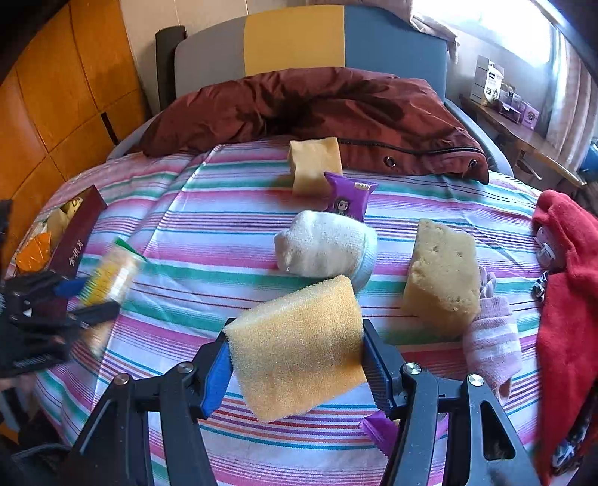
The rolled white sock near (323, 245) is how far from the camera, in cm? roughly 16.3 cm
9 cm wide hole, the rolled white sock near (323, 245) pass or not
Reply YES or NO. YES
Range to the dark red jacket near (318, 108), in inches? roughly 10.8 in
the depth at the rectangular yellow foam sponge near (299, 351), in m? roughly 0.099 m
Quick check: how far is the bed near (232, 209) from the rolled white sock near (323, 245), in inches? roughly 5.1 in
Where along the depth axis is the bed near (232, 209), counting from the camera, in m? roughly 0.244 m
